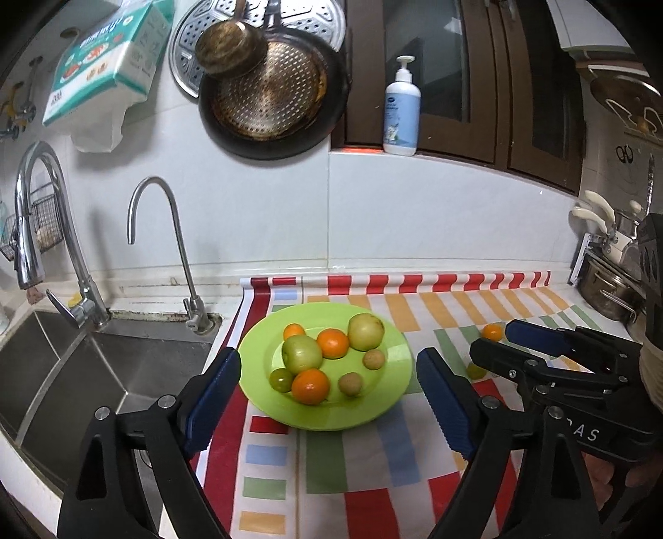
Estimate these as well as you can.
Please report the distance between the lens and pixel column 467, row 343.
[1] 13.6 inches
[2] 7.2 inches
1
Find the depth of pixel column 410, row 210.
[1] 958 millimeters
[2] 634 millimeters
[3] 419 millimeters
3
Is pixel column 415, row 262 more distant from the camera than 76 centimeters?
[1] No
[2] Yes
1
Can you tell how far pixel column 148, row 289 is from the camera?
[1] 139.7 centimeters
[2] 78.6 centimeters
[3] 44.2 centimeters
3
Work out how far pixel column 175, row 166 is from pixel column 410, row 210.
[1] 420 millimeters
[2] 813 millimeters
1
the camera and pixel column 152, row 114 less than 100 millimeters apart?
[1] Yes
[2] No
2
